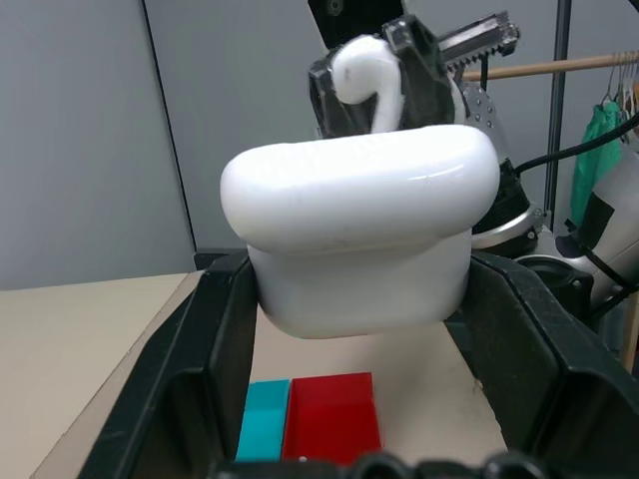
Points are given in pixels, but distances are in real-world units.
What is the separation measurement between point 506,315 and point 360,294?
0.096 feet

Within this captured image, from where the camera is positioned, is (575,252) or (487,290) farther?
(575,252)

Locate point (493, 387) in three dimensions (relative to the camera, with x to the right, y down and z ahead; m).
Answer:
(0.034, 0.029, 0.076)

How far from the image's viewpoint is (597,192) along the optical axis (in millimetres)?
296

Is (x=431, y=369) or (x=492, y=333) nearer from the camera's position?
(x=492, y=333)

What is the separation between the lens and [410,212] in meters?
0.070

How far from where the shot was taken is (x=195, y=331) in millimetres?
65

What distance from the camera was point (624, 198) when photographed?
27.4cm

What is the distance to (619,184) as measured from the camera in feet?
0.918

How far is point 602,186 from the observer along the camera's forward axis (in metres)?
0.294

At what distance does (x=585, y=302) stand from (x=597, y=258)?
34 mm

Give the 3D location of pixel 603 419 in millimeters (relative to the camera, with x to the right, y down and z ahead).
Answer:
(43, 27, 58)

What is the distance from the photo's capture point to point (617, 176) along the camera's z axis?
28.5 cm

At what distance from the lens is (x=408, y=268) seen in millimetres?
82

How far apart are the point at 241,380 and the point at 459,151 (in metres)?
0.059

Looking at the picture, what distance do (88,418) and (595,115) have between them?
3.953ft

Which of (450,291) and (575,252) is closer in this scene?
(450,291)

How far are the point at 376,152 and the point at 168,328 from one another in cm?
4.8

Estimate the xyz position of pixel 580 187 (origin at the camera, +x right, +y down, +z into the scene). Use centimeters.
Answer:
(61.7, -12.9, 91.2)

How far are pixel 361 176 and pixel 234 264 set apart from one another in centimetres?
3.7

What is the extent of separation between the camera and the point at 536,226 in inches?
11.50
